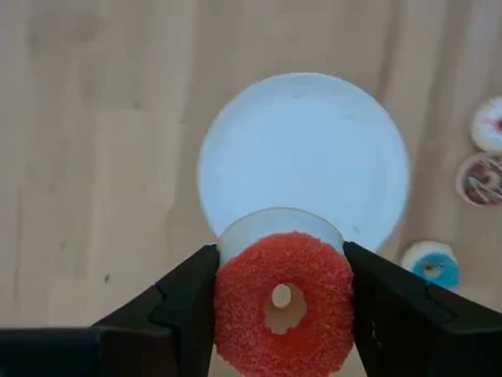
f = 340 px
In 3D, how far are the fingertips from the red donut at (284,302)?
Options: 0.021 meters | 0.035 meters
0.021 meters
